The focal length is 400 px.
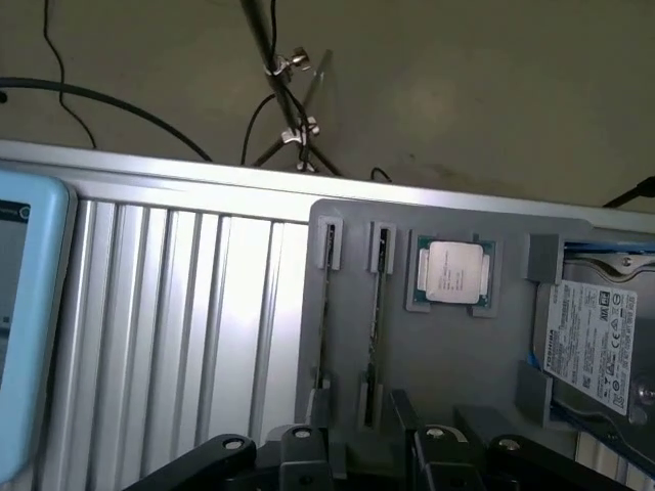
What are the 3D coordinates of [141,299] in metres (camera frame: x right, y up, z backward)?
(-0.138, -0.037, -0.300)

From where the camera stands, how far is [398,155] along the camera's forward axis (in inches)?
45.36

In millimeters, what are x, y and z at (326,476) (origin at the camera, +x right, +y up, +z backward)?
(0, -45, -80)

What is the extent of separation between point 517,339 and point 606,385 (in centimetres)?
8.4

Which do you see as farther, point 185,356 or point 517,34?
point 517,34

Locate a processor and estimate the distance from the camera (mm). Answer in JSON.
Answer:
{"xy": [452, 270], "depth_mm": 279}

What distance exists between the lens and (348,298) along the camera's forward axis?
293 mm

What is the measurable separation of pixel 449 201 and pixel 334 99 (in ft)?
3.096

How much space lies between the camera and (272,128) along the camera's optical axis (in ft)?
3.772

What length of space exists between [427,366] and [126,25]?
4.325 feet

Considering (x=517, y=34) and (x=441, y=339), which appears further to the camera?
(x=517, y=34)

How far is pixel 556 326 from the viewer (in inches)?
10.19

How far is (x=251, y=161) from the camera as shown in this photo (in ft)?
3.761

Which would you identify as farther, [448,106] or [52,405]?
[448,106]

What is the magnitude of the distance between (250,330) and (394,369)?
110mm

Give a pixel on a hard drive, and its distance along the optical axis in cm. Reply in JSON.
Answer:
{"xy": [614, 268], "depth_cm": 21.3}

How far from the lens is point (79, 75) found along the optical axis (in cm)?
116.0

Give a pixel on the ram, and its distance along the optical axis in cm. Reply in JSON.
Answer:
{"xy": [378, 318], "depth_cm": 29.0}

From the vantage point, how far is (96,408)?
0.986 ft

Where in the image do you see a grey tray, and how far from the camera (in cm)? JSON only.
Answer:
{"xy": [491, 349], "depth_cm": 29.3}

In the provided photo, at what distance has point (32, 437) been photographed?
0.272 metres
